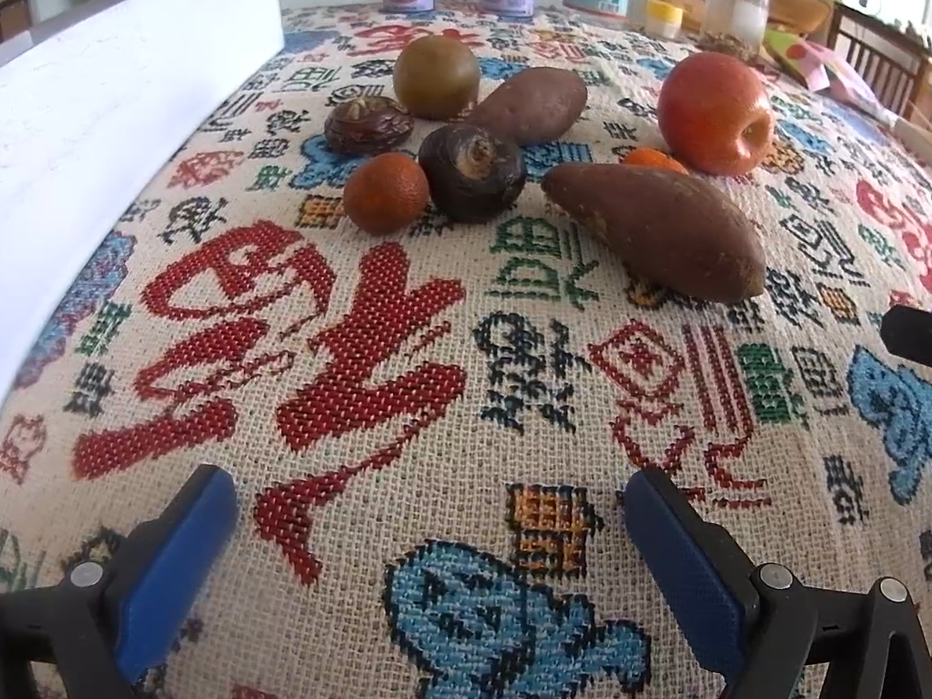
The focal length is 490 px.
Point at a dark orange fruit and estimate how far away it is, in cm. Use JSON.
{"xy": [384, 194], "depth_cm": 16.3}
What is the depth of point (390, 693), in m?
0.081
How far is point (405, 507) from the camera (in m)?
0.111
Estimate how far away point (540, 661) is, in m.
0.085
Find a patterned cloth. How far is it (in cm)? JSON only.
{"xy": [428, 630], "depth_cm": 9.1}
